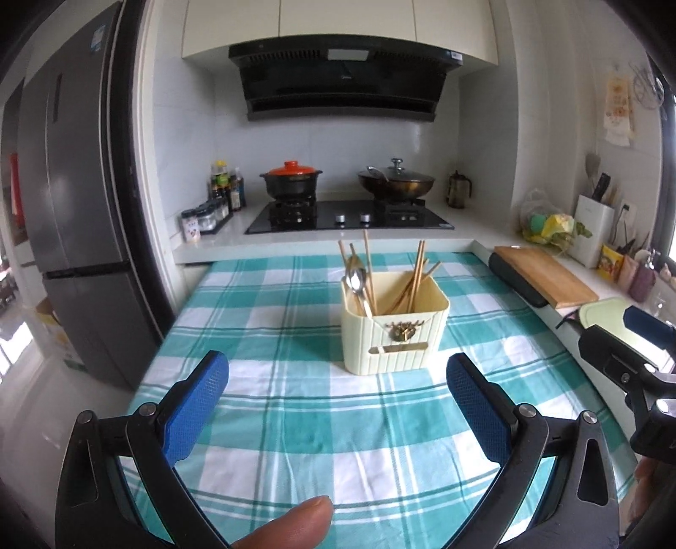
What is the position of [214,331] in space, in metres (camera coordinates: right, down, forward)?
(-0.259, 0.110, 0.509)

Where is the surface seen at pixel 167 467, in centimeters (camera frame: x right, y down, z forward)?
(-4.3, 4.8, 4.3)

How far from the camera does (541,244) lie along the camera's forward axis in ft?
2.481

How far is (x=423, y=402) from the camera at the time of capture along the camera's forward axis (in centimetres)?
35.9

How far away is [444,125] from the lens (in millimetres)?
1116

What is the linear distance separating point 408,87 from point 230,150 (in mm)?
899

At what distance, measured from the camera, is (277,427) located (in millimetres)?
326

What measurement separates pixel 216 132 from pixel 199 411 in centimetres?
138.0

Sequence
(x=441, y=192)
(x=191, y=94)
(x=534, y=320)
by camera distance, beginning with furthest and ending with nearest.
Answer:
1. (x=441, y=192)
2. (x=191, y=94)
3. (x=534, y=320)

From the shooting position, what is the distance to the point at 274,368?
42.7cm

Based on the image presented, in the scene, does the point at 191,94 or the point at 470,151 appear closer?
the point at 191,94

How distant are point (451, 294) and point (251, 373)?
0.499 metres

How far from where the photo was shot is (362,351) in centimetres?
38.6

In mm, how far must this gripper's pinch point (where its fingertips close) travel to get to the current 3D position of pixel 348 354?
289

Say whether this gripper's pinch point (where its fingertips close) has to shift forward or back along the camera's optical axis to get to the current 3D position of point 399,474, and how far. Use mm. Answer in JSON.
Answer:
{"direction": "forward", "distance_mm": 127}

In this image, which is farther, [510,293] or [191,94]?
[191,94]

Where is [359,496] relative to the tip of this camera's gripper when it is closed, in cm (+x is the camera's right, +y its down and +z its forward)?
(2.9, 22.8, 10.3)

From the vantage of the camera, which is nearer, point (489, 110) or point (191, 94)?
point (191, 94)

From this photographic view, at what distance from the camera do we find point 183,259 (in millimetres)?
780

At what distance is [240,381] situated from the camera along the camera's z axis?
1.304ft

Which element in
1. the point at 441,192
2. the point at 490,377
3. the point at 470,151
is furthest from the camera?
the point at 441,192

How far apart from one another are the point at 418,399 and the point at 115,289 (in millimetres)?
1068

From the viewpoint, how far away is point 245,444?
29.7 centimetres

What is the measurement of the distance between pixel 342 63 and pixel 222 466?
1.275m

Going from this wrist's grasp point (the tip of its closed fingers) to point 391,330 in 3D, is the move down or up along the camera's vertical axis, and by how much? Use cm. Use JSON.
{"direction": "down", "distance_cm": 3.8}

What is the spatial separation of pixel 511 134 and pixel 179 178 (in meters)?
1.283

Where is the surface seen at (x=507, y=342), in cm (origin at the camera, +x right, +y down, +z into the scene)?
(35.9, 13.2, 45.1)
